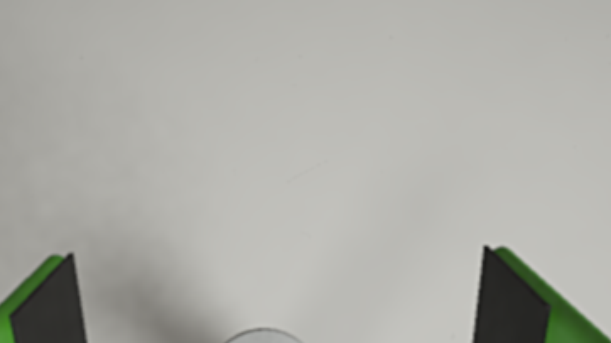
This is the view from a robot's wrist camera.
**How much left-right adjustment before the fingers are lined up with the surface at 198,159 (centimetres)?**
4.3 cm to the left.

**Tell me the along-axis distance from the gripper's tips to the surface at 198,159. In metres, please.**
0.202 m.

